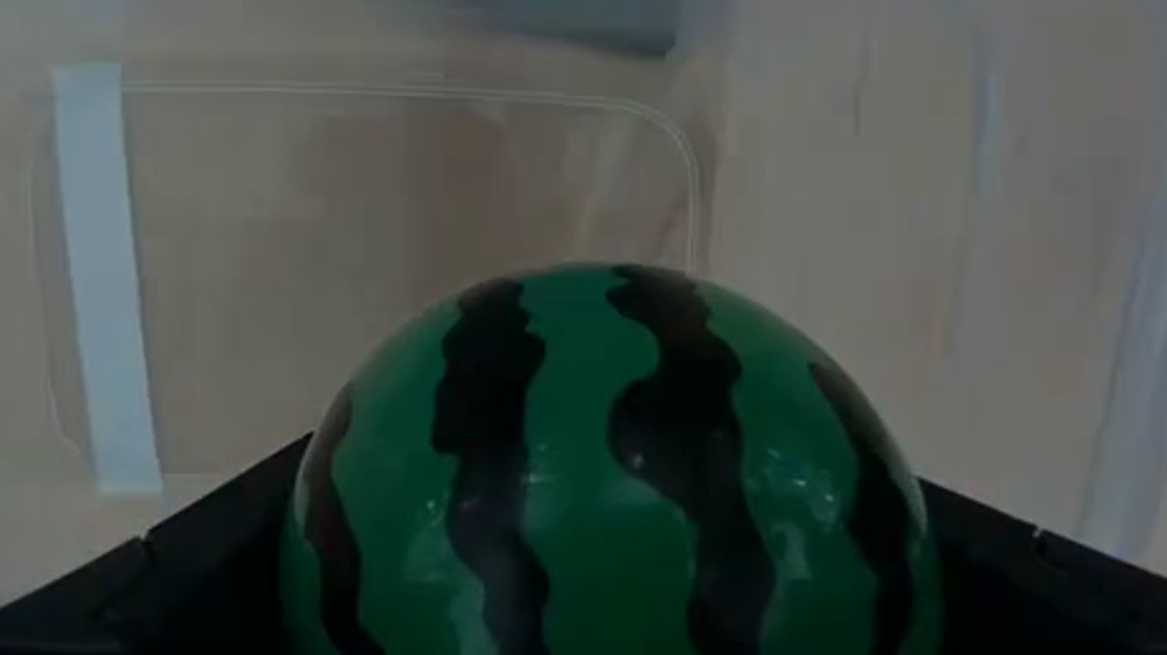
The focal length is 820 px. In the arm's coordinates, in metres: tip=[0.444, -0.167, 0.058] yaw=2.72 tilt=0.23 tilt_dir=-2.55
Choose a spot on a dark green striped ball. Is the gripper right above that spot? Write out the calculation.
Dark green striped ball: pixel (611, 568)
Where the gripper would land: (565, 476)
Error right in the picture ~ -0.007 m, ignoring height (the point only appears right of the landing spot because of the viewpoint)
Error up in the picture ~ 0.009 m, ignoring height (the point only appears below the landing spot because of the viewpoint)
Picture right, in the arm's axes = (cos(yaw), sin(yaw)) = (cos(2.72), sin(2.72)) = (-0.912, 0.409)
Picture up, in the arm's axes = (-sin(yaw), cos(yaw)) = (-0.409, -0.912)
Move = error right * picture right + error up * picture up = -0.007 * (-0.912, 0.409) + 0.009 * (-0.409, -0.912) = (0.003, -0.011) m
Goal = tip + move = (0.444, -0.167) + (0.003, -0.011) = (0.447, -0.178) m
Length of the move = sqrt(0.003**2 + (-0.011)**2) = 0.011 m
Lined up (within 0.02 m)? 0.011 < 0.02, so yes
